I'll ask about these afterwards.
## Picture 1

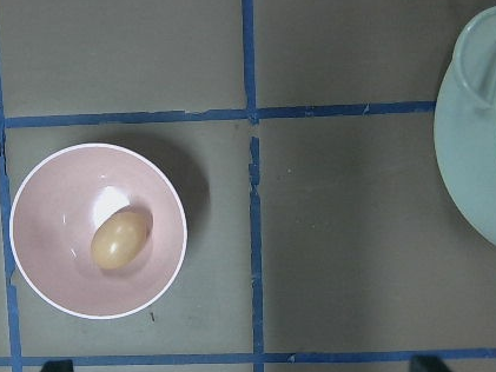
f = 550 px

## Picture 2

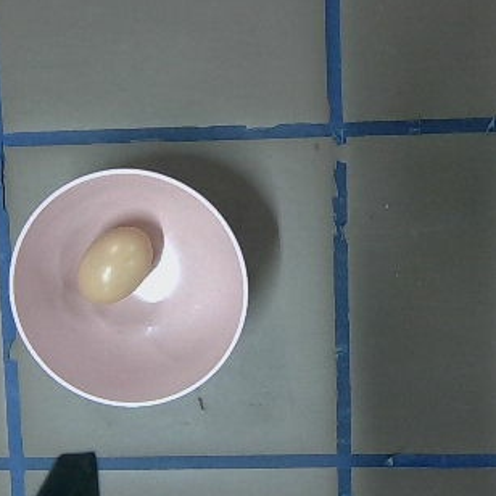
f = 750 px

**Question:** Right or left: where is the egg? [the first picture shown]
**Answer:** left

